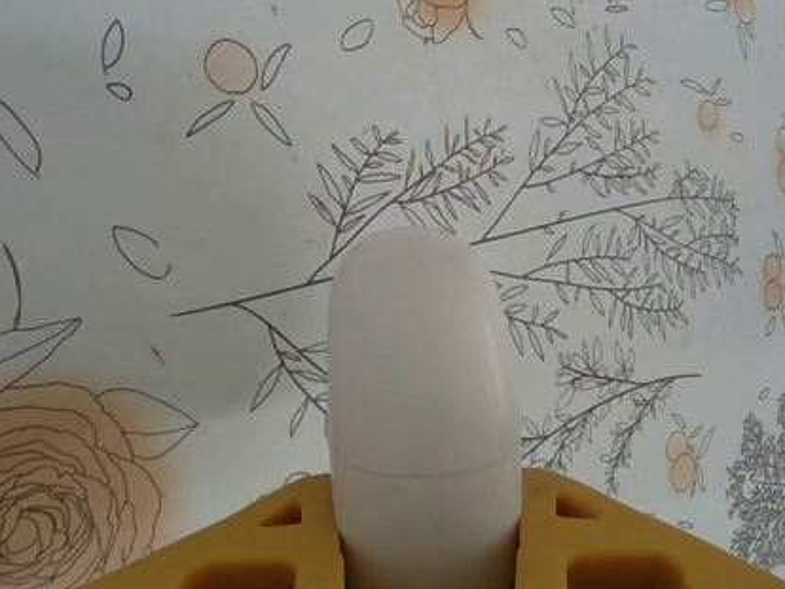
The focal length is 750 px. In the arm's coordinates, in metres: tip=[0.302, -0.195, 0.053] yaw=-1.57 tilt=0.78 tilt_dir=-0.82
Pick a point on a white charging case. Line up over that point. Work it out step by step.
White charging case: pixel (419, 410)
Going straight down, the gripper lands at: (284, 457)
Offset right in the image ≈ -0.013 m (measured parallel to the ground, though from here the point appears right of the landing spot)
Offset up in the image ≈ 0.017 m
Image right, in the arm's axes = (cos(yaw), sin(yaw)) = (cos(-1.57), sin(-1.57)) = (0.001, -1.000)
Image up, in the arm's axes = (-sin(yaw), cos(yaw)) = (1.000, 0.001)
Move = offset right × image right + offset up × image up = -0.013 × (0.001, -1.000) + 0.017 × (1.000, 0.001) = (0.017, 0.013) m
New position = tip + move = (0.302, -0.195) + (0.017, 0.013) = (0.319, -0.182) m
Length of the move = √(0.017² + 0.013²) = 0.021 m
Lined up before moving (within 0.02 m)? 0.021 ≥ 0.02, so no
